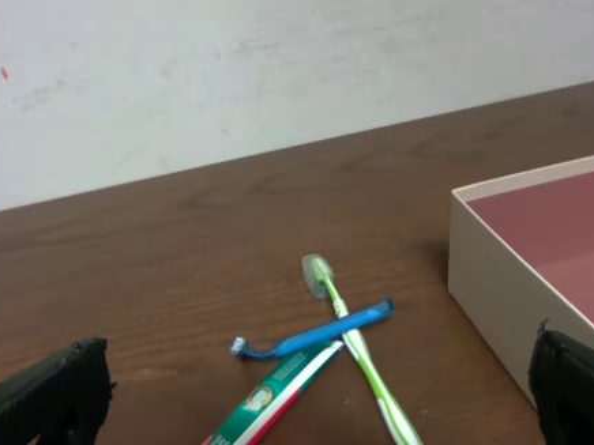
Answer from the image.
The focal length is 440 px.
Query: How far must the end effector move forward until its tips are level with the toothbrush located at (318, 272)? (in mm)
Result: Estimated 232 mm.
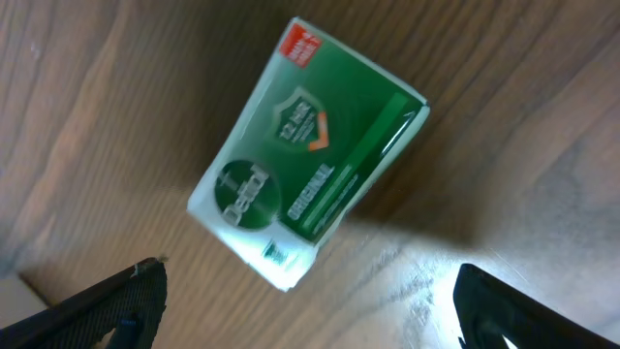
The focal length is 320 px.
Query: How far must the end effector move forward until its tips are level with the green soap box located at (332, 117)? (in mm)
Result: Estimated 33 mm.
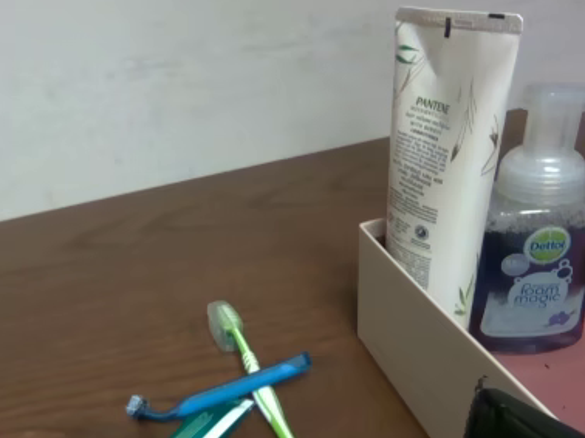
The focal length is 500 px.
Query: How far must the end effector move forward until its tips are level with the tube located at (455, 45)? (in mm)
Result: Estimated 169 mm.
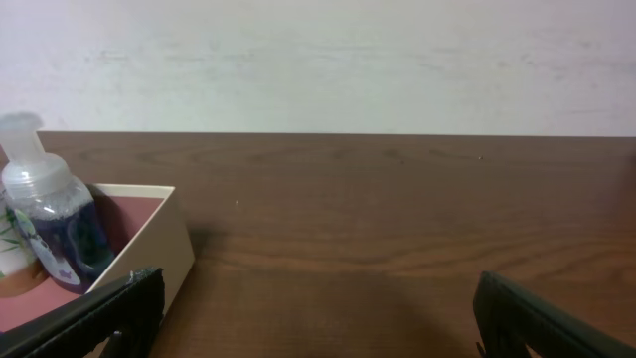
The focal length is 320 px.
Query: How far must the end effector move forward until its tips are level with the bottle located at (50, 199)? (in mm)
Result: Estimated 146 mm.
